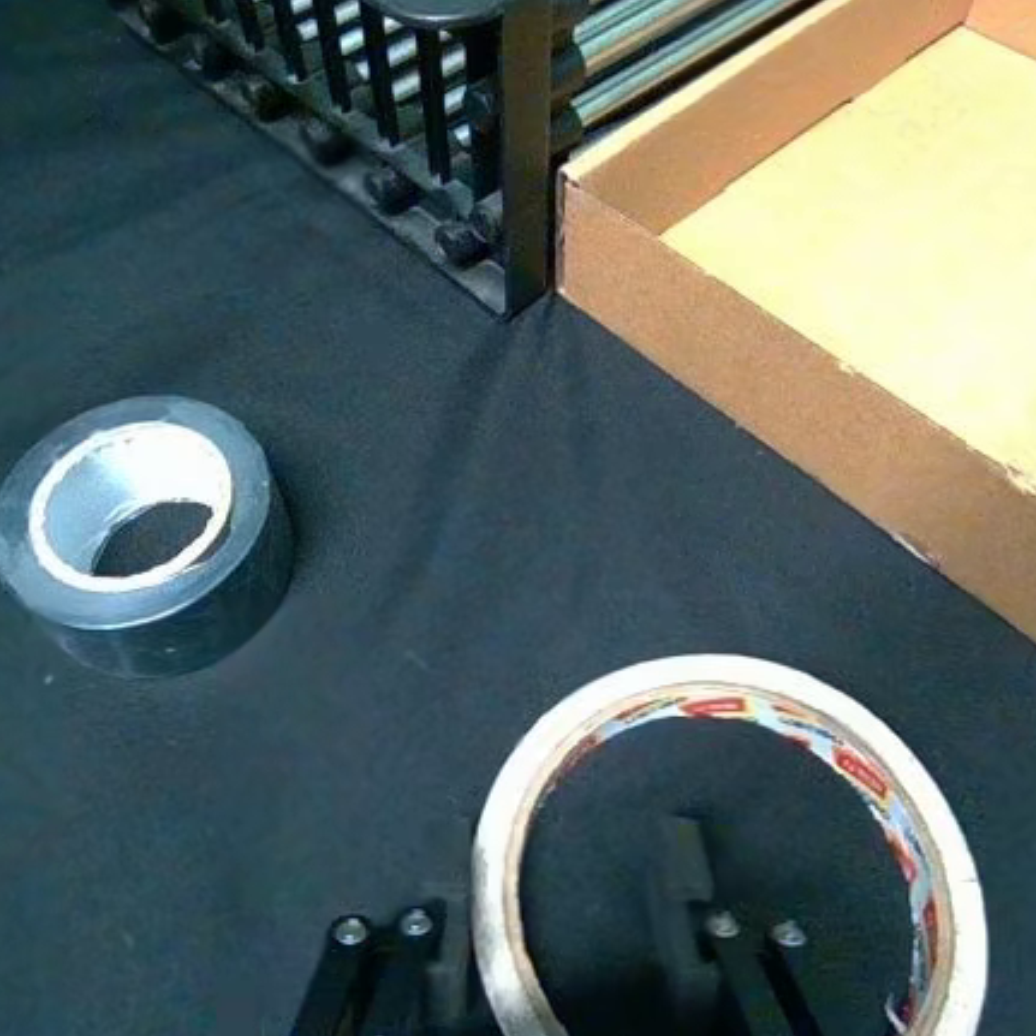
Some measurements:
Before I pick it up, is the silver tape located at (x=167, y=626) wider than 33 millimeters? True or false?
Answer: True
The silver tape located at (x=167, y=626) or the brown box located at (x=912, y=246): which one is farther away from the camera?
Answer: brown box
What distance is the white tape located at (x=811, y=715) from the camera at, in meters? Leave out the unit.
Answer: 0.189
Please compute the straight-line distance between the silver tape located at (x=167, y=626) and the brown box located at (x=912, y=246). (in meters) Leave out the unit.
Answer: 0.225
